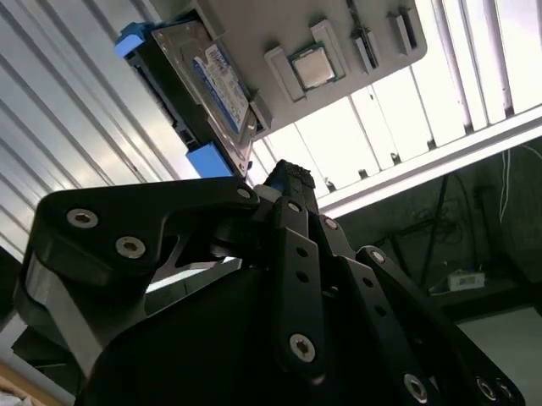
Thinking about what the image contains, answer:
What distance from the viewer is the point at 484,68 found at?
32.6 centimetres

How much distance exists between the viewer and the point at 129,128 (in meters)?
0.378

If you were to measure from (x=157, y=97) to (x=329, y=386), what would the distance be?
18.6 centimetres

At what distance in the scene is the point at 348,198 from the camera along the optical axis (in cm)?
41.1

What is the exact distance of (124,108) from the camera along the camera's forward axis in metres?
0.365

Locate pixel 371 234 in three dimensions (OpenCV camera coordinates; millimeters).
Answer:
(438, 143, 1444)

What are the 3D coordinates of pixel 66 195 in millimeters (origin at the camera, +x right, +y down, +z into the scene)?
(-46, -1, 75)

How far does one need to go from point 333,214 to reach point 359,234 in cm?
107.5

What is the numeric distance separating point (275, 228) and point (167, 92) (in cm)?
13.5

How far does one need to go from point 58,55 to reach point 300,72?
0.807 feet

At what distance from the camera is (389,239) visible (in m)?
1.438

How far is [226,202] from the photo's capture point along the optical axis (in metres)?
0.103

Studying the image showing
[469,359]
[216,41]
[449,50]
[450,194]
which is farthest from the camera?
[450,194]

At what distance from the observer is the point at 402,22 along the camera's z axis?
28.2cm

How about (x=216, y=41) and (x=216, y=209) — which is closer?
(x=216, y=209)

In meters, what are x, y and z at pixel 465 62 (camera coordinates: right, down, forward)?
(0.191, -0.136, 0.324)

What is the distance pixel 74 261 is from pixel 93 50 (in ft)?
1.123

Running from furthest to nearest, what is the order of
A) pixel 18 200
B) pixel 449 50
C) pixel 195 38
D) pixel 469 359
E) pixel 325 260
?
pixel 18 200 > pixel 449 50 > pixel 195 38 > pixel 325 260 > pixel 469 359

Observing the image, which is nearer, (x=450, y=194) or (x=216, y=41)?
(x=216, y=41)

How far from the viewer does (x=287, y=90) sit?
13.02 inches

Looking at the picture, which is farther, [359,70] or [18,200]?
[18,200]

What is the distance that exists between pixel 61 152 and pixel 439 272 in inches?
62.24

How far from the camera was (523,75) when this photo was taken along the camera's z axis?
0.327 metres
